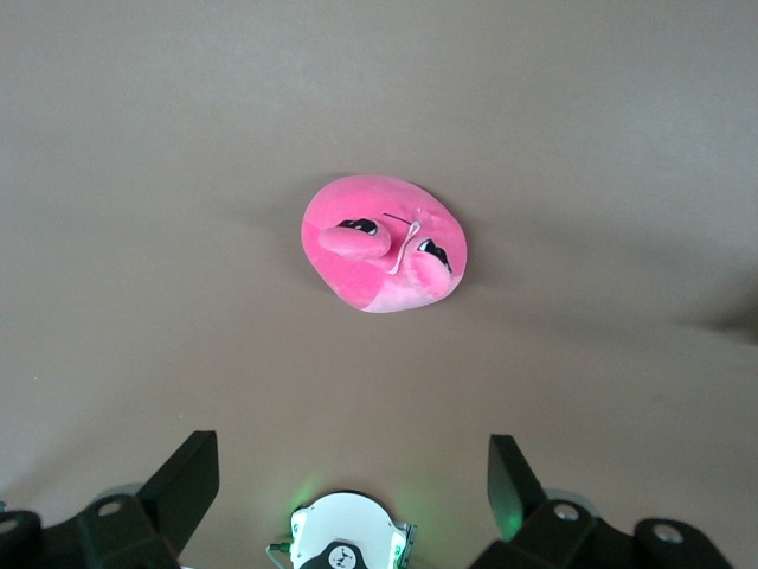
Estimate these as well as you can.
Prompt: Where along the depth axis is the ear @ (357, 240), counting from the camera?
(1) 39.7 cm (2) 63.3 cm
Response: 1

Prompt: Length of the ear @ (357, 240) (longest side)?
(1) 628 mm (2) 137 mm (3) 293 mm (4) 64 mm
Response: 4

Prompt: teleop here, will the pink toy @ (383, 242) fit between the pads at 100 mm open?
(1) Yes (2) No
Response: 2

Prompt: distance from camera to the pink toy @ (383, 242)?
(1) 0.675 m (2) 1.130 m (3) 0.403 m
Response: 3

